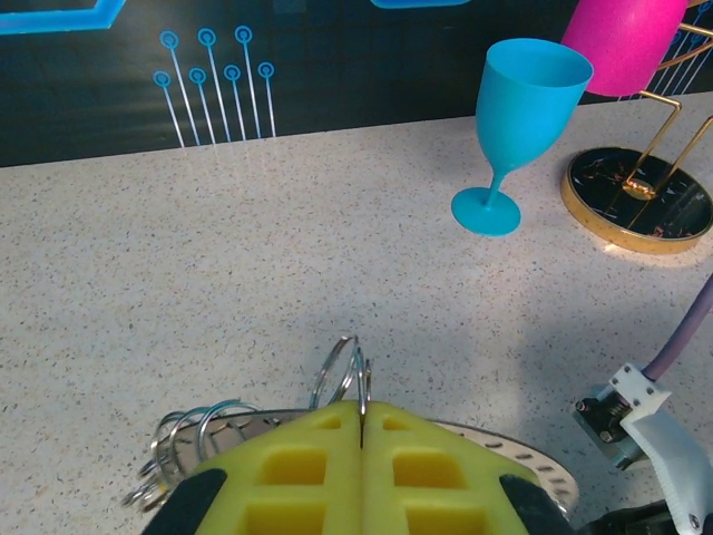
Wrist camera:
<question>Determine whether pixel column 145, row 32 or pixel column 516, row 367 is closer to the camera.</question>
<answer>Pixel column 516, row 367</answer>
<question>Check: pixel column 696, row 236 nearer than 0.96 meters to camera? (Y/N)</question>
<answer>Y</answer>
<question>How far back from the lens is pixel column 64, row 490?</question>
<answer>0.291 meters</answer>
